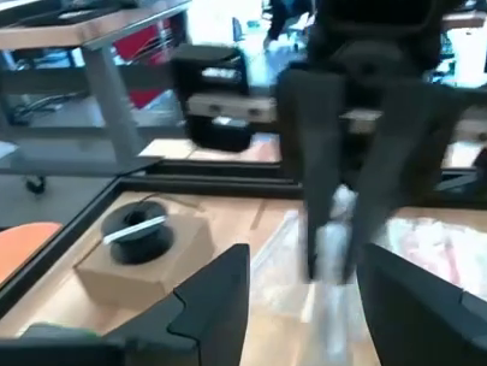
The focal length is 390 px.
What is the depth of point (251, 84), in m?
0.195
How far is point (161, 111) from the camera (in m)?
2.817
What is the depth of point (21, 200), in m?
2.323
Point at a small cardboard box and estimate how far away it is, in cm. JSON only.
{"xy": [129, 287], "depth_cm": 38.7}
